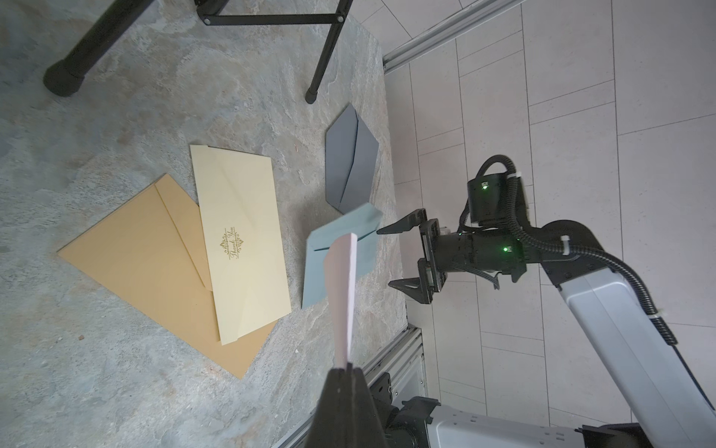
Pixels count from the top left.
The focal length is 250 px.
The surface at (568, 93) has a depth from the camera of 51.0 centimeters.
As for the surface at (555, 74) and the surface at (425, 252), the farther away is the surface at (555, 74).
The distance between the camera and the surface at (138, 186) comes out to 24.4 centimeters.
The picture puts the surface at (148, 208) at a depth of 24.9 centimeters.
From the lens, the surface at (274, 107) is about 37.3 centimeters away.
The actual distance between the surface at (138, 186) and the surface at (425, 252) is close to 39.0 centimeters.
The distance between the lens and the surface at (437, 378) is 75.1 centimeters.
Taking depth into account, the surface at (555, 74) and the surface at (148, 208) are 74.1 centimeters apart.
